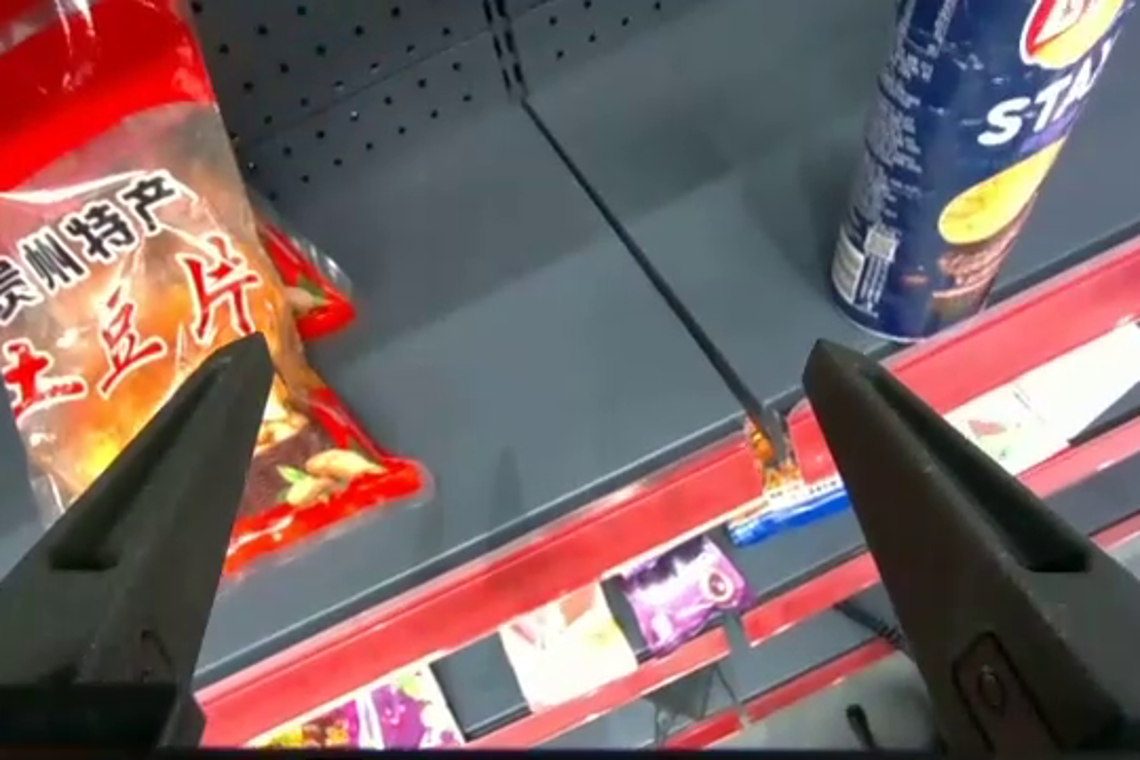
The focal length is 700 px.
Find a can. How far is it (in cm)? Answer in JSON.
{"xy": [995, 64], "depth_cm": 20.2}
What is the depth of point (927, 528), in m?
0.093
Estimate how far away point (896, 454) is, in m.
0.100
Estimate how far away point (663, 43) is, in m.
0.467
